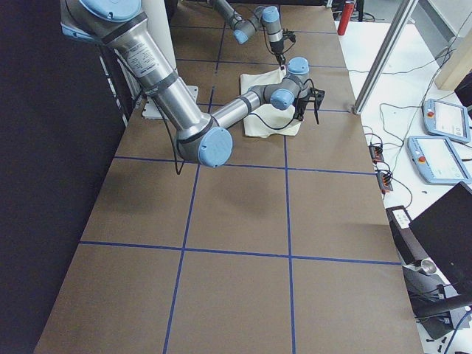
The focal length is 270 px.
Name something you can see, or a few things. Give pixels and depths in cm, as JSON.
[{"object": "aluminium frame post", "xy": [398, 23], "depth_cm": 104.8}, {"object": "red fire extinguisher", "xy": [346, 12], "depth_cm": 196.4}, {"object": "black monitor on desk", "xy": [443, 229], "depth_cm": 86.8}, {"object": "orange black connector block", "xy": [376, 152], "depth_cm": 137.5}]
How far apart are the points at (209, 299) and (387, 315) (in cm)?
58.6
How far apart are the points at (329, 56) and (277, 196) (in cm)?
111.9
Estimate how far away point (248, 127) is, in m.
1.345
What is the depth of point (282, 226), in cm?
107.2
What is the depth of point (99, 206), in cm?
111.6
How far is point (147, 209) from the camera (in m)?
1.115
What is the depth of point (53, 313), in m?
0.896
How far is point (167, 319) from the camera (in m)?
0.887
